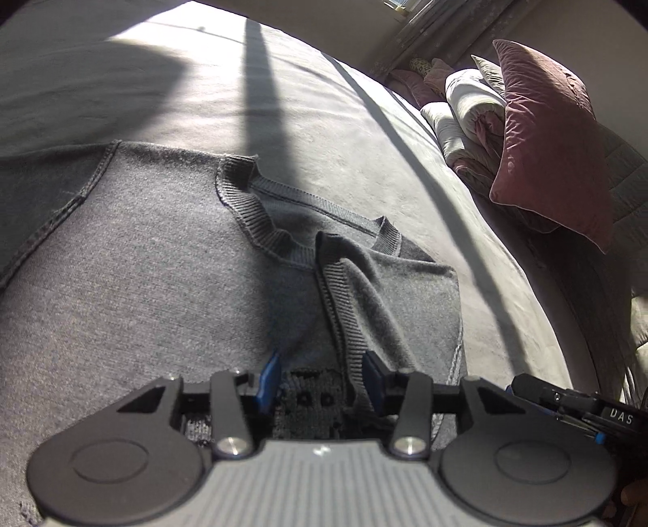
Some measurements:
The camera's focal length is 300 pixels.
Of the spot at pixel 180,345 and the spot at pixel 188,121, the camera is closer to the spot at pixel 180,345.
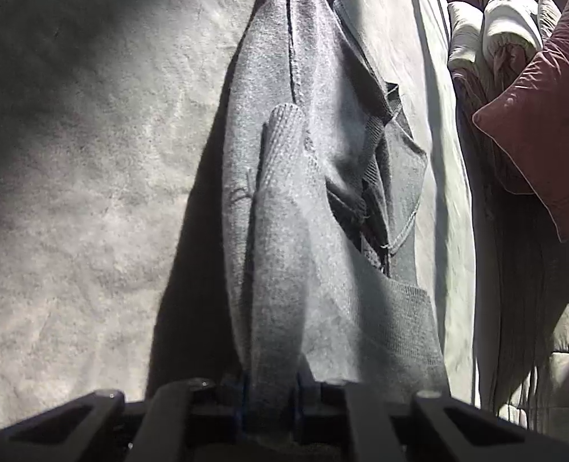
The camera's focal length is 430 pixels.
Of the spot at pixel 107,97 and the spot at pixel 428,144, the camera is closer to the spot at pixel 107,97.
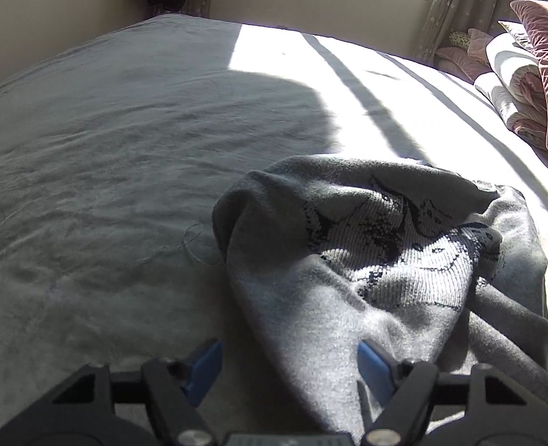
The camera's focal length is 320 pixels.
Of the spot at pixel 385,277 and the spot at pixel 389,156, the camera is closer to the spot at pixel 385,277.
